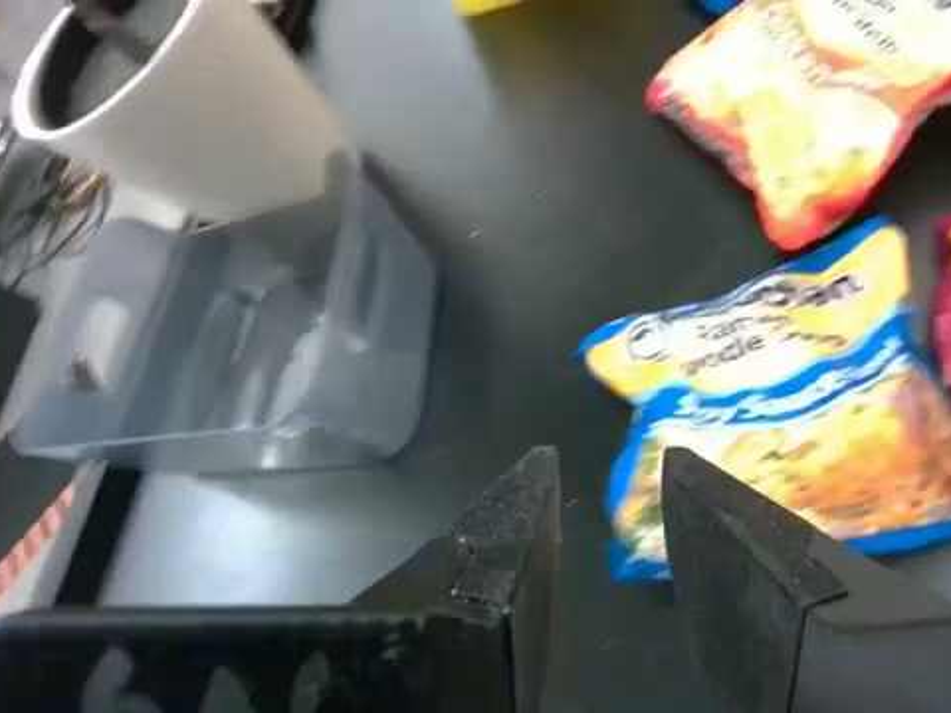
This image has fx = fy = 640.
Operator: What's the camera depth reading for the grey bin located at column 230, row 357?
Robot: 0.398 m
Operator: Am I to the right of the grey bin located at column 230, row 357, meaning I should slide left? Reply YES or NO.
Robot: YES
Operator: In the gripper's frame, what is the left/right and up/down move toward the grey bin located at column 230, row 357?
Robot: 0.212 m to the left; 0.078 m down
